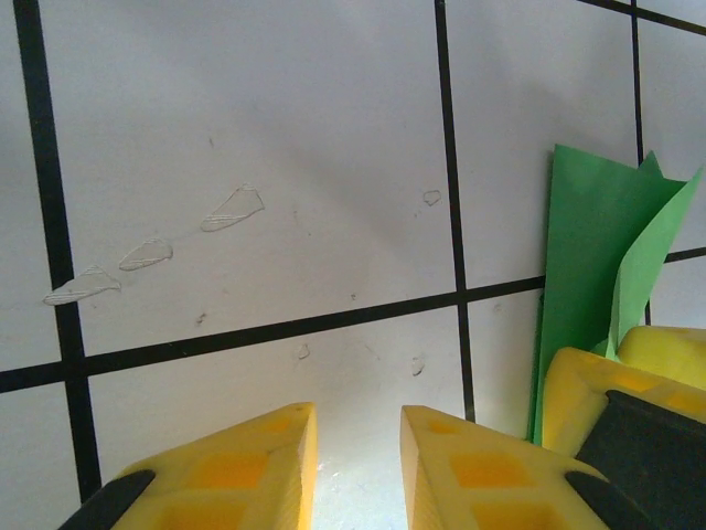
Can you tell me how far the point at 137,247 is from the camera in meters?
0.09

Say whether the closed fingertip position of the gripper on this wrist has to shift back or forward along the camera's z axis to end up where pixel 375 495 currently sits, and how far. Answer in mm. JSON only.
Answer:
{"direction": "forward", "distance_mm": 25}

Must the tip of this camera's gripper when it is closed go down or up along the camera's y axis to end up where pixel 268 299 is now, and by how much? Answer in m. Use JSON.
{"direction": "up", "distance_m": 0.027}

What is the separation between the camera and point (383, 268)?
0.389 ft

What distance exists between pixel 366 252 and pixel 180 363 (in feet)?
0.17

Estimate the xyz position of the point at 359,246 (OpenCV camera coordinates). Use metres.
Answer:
(0.002, -0.005, 0.115)

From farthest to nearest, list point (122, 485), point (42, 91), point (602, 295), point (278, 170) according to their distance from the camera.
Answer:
point (602, 295), point (278, 170), point (42, 91), point (122, 485)

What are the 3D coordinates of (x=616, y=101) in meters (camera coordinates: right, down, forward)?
(0.103, -0.064, 0.167)

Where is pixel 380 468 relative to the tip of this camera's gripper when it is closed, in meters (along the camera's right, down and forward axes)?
(0.007, 0.021, 0.025)

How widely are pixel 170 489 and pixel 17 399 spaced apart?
0.142ft

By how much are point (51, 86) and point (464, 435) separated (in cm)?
10.0

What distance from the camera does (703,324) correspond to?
0.20 metres

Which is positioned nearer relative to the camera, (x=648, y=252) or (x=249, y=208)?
(x=249, y=208)

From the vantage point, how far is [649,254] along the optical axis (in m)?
0.17

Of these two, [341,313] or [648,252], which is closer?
[341,313]

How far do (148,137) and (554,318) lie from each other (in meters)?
0.13

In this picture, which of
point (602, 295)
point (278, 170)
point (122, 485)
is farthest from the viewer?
point (602, 295)

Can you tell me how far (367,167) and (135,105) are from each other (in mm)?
56

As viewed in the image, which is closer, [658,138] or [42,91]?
[42,91]

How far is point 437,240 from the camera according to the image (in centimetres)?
12.7

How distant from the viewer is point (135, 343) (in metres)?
0.09

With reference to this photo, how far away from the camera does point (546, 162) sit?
149 millimetres

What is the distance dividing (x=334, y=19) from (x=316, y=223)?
0.172ft

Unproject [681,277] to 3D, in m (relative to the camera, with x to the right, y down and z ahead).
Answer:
(0.147, 0.004, 0.192)

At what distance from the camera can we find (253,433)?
0.252ft

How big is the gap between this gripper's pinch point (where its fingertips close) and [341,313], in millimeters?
30

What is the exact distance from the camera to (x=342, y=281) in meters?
0.11
